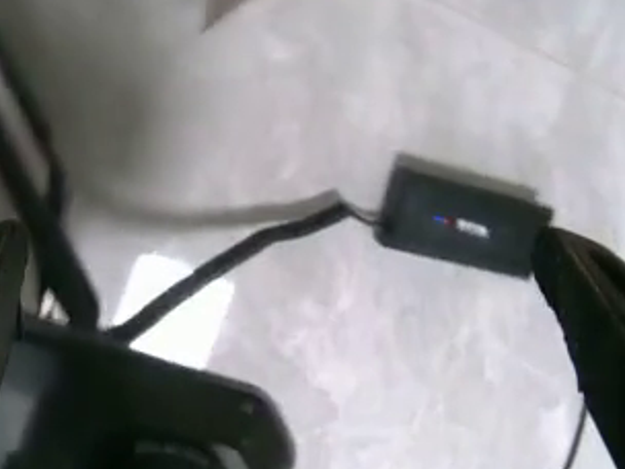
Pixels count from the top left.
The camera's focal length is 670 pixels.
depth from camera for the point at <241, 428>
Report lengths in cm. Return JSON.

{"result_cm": 36}

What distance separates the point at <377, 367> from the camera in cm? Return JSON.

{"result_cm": 90}

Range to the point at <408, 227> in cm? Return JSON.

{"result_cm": 84}

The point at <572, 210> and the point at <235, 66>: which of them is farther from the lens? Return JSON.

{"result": "point at <572, 210>"}

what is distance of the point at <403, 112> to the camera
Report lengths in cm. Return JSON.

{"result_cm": 84}

